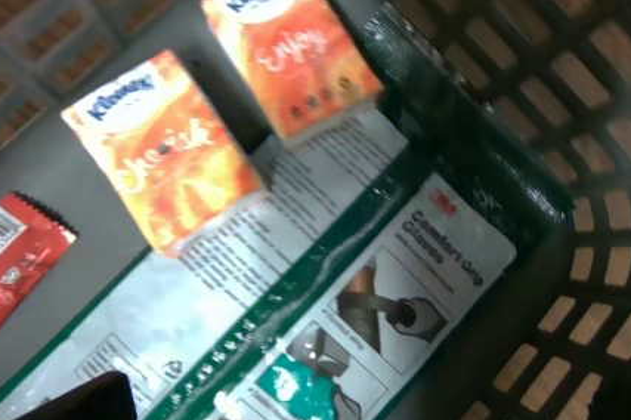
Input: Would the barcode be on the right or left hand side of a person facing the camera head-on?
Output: right
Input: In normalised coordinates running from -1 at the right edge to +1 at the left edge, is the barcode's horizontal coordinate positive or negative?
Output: positive
